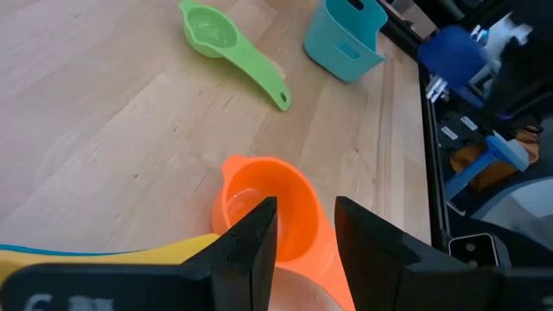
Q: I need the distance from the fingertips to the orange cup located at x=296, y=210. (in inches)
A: roughly 4 inches
